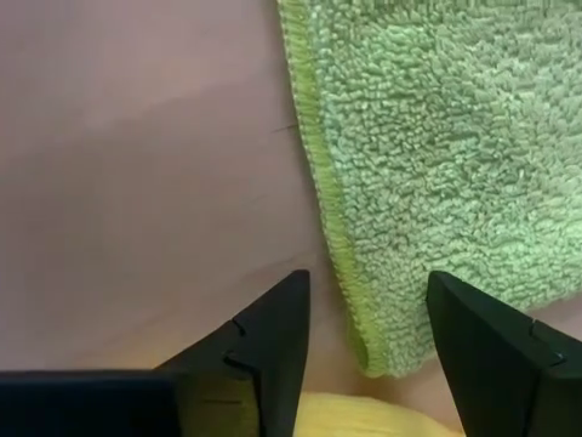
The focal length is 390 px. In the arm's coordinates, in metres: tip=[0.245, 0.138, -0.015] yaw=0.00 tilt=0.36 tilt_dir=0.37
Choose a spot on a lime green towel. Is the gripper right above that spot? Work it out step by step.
Lime green towel: at (512, 119)
Going straight down, the gripper lands at: (375, 290)
Error right in the image ≈ 0.038 m
Error up in the image ≈ 0.046 m
Image right, in the arm's axes = (cos(yaw), sin(yaw)) = (cos(0.00), sin(0.00)) = (1.000, 0.000)
Image up, in the arm's axes = (-sin(yaw), cos(yaw)) = (0.000, 1.000)
Move = error right * image right + error up * image up = 0.038 * (1.000, 0.000) + 0.046 * (0.000, 1.000) = (0.038, 0.046) m
Target = tip + move = (0.245, 0.138) + (0.038, 0.046) = (0.283, 0.184) m
Distance to move = sqrt(0.038^2 + 0.046^2) = 0.060 m
Lined up (within 0.02 m)? 0.060 >= 0.02, so no
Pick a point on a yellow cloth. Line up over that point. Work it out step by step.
Yellow cloth: at (334, 416)
Going straight down, the gripper lands at: (375, 290)
Error right in the image ≈ -0.014 m
Error up in the image ≈ -0.033 m
Image right, in the arm's axes = (cos(yaw), sin(yaw)) = (cos(0.00), sin(0.00)) = (1.000, 0.000)
Image up, in the arm's axes = (-sin(yaw), cos(yaw)) = (0.000, 1.000)
Move = error right * image right + error up * image up = -0.014 * (1.000, 0.000) + (-0.033) * (0.000, 1.000) = (-0.014, -0.033) m
Target = tip + move = (0.245, 0.138) + (-0.014, -0.033) = (0.231, 0.105) m
Distance to move = sqrt((-0.014)^2 + (-0.033)^2) = 0.036 m
Lined up before moving (within 0.02 m)? 0.036 >= 0.02, so no
